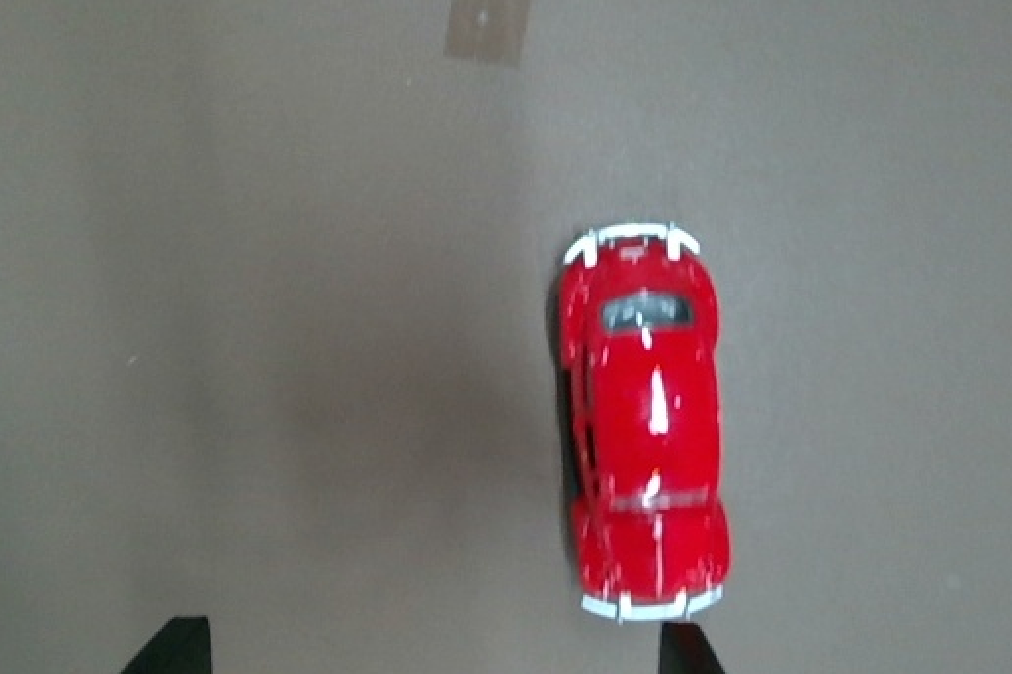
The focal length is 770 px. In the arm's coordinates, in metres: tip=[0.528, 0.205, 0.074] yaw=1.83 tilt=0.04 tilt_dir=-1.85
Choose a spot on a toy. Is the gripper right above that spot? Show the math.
Toy: pixel (649, 469)
Going straight down, the gripper lands at: (465, 526)
Gap right in the image ≈ 0.052 m
Gap up in the image ≈ 0.027 m
Image right, in the arm's axes = (cos(yaw), sin(yaw)) = (cos(1.83), sin(1.83)) = (-0.256, 0.967)
Image up, in the arm's axes = (-sin(yaw), cos(yaw)) = (-0.967, -0.256)
Move = gap right · image right + gap up · image up = 0.052 · (-0.256, 0.967) + 0.027 · (-0.967, -0.256) = (-0.039, 0.043) m
New position = tip + move = (0.528, 0.205) + (-0.039, 0.043) = (0.489, 0.248) m
Distance to move = √((-0.039)² + 0.043²) = 0.058 m
Lined up (within 0.02 m)? 0.058 ≥ 0.02, so no
